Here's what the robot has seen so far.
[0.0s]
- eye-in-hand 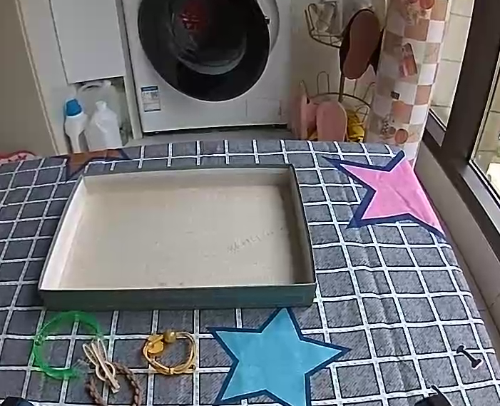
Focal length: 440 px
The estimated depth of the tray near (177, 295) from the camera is 42.2 centimetres.
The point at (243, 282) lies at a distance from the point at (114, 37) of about 133.2 centimetres.
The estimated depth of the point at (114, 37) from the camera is 148.7 centimetres.
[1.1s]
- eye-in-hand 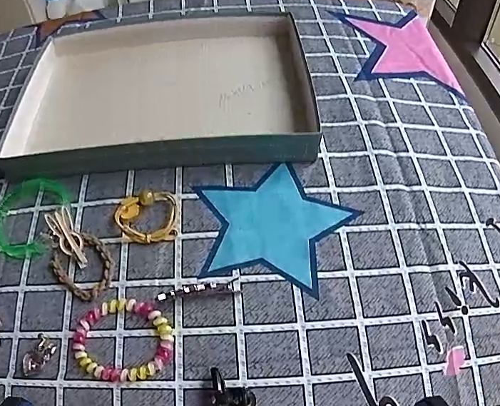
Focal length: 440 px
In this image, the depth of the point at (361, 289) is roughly 31.3 centimetres.
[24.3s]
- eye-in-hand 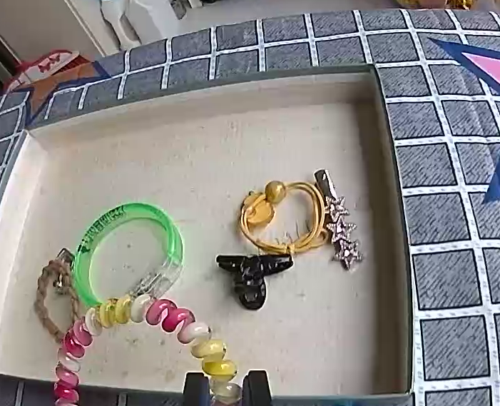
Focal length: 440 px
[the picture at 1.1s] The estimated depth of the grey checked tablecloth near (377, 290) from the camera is 31.3 centimetres.
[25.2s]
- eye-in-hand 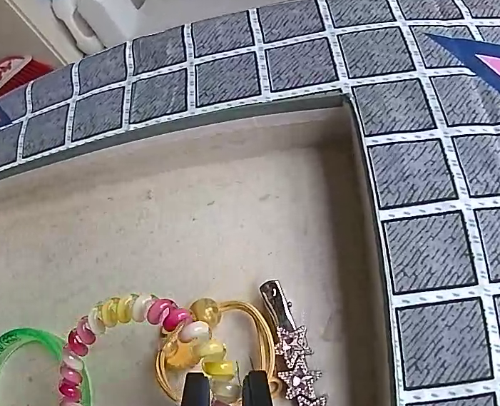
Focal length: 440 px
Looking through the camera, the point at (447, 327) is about 15.9 centimetres away.
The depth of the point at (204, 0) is 120.2 centimetres.
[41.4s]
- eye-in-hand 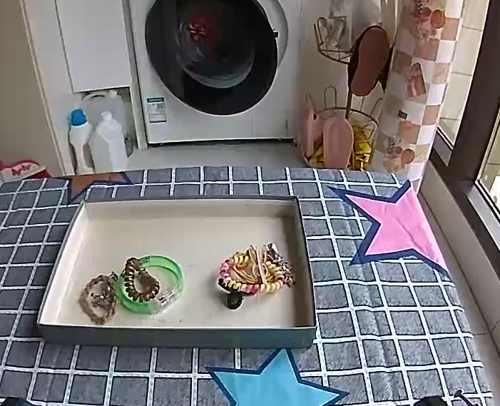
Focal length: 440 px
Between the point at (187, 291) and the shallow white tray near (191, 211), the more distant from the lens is the shallow white tray near (191, 211).
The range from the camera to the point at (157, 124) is 168.4 centimetres.
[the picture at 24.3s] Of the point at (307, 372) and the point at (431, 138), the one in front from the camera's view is the point at (307, 372).
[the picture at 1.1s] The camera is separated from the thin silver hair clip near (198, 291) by 30.8 centimetres.
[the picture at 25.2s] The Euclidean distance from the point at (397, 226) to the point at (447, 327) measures 4.9 centimetres.
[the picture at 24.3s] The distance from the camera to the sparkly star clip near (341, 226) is 24.9 centimetres.
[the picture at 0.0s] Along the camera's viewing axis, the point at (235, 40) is 136.7 centimetres out.
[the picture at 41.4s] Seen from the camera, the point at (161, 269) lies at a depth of 50.7 centimetres.
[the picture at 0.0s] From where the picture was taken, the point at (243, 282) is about 46.5 centimetres away.
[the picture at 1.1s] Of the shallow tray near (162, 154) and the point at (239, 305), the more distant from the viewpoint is the shallow tray near (162, 154).
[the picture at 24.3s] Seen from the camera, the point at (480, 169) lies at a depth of 25.8 centimetres.
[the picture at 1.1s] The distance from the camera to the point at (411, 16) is 55.3 centimetres.
